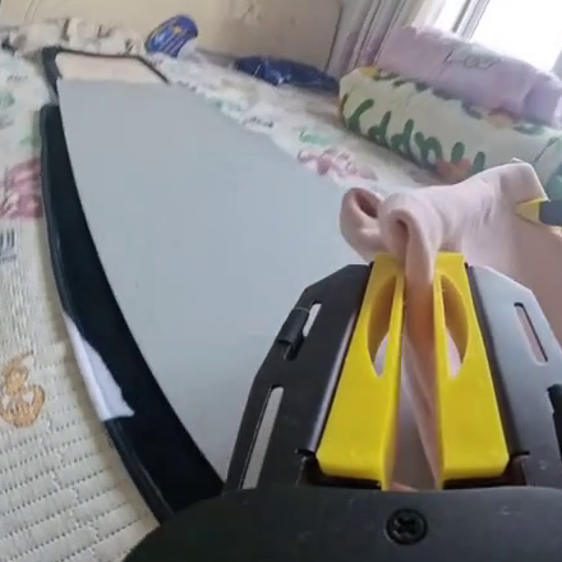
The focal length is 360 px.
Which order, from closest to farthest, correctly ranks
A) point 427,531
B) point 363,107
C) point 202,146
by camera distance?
point 427,531 → point 202,146 → point 363,107

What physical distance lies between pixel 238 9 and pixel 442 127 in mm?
1755

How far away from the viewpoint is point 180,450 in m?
0.29

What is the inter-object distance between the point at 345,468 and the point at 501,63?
1560 mm

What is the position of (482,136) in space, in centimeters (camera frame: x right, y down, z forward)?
(69.4, -52.8, 106.6)

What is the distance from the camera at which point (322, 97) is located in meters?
2.08

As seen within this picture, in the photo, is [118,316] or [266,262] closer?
[118,316]

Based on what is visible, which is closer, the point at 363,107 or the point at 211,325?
the point at 211,325

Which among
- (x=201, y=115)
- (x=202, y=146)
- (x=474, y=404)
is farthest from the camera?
(x=201, y=115)

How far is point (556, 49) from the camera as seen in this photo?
1.37 m

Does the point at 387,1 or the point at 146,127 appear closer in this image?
the point at 146,127

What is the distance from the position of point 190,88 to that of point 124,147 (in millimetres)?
772

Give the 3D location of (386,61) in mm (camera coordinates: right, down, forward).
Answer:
(460, -1105, 1539)

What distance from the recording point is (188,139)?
857mm

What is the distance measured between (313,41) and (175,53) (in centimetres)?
116.9

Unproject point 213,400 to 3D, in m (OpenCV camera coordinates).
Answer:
(-0.066, 0.108, 0.332)

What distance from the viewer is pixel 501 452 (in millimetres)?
55

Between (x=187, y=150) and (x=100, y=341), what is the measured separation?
0.57m

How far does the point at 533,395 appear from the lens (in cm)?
6.1

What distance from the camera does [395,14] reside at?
1822 mm

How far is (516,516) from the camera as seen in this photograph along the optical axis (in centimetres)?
4.1

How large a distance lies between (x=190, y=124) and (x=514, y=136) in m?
1.06

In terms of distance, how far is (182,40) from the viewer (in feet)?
6.09
